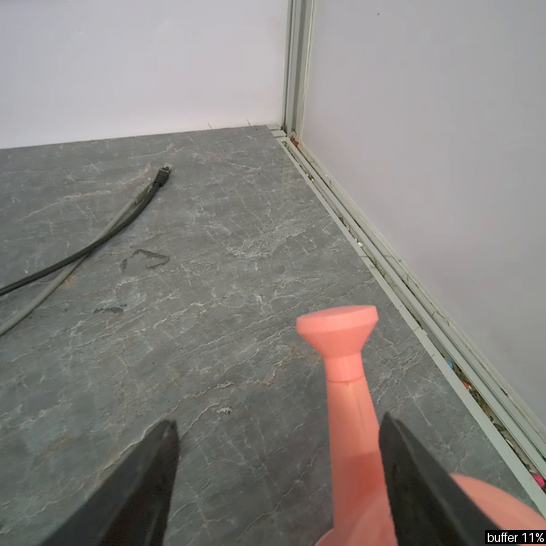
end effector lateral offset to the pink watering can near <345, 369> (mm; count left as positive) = -34
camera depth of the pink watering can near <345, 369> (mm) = 148
